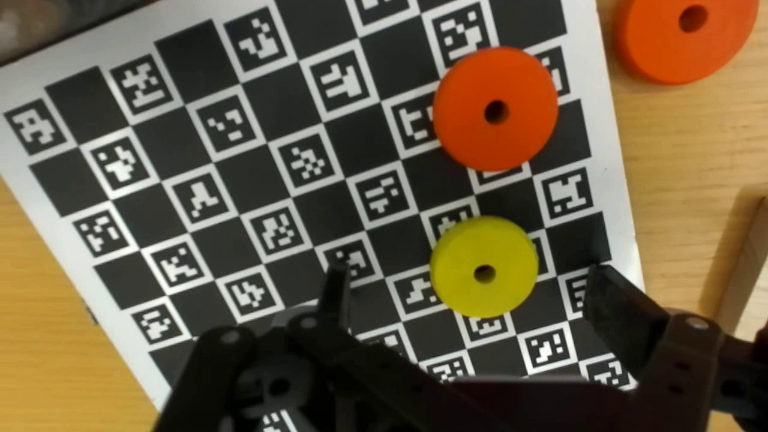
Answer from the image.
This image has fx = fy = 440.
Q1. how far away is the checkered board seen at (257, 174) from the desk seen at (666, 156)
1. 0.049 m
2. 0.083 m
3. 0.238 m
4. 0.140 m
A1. 4

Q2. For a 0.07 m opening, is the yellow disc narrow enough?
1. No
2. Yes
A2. 2

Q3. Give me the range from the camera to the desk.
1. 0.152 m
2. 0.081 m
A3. 1

